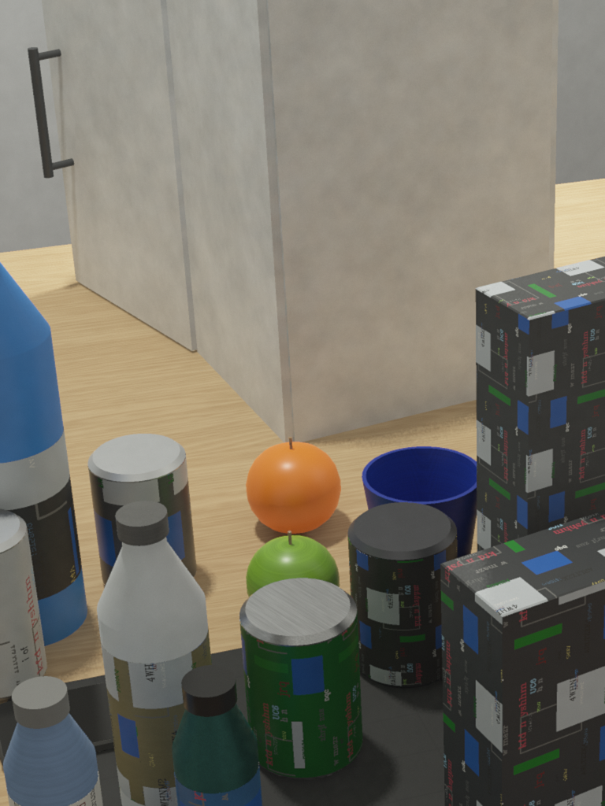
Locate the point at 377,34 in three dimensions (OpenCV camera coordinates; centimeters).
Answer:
(6.2, -30.5, 133.5)

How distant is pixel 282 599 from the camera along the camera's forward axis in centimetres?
102.2

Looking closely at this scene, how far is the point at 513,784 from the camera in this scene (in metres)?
0.865

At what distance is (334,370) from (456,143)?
22.7cm

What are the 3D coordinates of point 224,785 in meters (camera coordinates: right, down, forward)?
(-0.043, 0.211, 0.891)

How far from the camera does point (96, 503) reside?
1215mm

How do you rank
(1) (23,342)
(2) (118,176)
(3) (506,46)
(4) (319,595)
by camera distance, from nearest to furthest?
1. (4) (319,595)
2. (1) (23,342)
3. (3) (506,46)
4. (2) (118,176)

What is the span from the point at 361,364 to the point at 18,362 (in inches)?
17.16

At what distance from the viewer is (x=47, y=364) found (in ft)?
3.669

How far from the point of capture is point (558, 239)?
1.892m

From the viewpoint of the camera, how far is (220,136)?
4.726 feet

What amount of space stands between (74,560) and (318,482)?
0.686 ft

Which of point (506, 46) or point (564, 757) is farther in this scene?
point (506, 46)

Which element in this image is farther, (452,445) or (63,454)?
(452,445)

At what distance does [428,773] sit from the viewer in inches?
40.60

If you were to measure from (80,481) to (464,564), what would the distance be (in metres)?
0.623

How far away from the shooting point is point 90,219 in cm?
176.6
